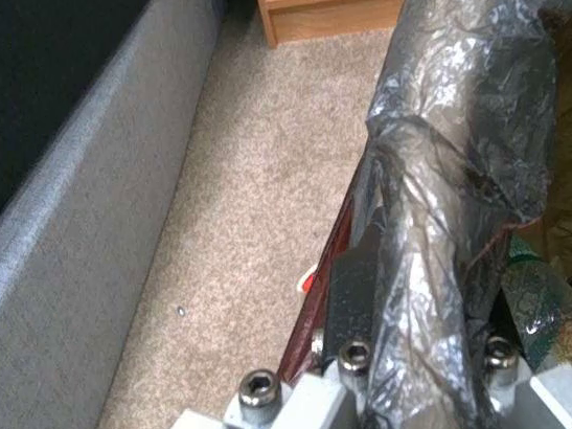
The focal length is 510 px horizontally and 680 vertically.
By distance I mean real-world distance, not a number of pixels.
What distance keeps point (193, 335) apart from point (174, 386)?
0.05m

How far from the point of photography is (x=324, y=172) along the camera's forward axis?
71.7 cm

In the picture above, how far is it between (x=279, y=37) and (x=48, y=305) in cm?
54.9

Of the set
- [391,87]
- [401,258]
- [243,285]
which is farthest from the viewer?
[243,285]

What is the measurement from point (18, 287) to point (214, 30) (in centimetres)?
51.1

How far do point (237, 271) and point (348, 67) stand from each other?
1.091 feet

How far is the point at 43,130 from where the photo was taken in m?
0.54

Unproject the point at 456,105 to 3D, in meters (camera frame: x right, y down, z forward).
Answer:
(0.041, -0.020, 0.117)

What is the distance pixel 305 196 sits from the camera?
70.2 cm

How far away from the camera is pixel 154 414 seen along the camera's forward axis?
585mm

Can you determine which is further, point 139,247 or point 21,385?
point 139,247

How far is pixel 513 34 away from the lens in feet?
0.40

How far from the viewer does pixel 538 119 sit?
125 millimetres

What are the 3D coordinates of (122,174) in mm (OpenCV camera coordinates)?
(-186, -36, 623)

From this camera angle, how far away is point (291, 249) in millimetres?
659

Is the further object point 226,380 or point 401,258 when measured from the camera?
point 226,380

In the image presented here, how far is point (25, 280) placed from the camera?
0.50 metres

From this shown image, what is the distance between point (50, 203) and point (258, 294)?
9.32 inches

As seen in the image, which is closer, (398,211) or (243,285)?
(398,211)

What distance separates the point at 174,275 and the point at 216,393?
15.5 cm

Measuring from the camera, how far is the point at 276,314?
61.3 centimetres

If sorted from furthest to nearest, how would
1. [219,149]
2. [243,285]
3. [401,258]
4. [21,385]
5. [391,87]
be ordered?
[219,149], [243,285], [21,385], [391,87], [401,258]

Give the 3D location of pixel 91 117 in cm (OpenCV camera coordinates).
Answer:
(-19.7, -7.5, 55.6)
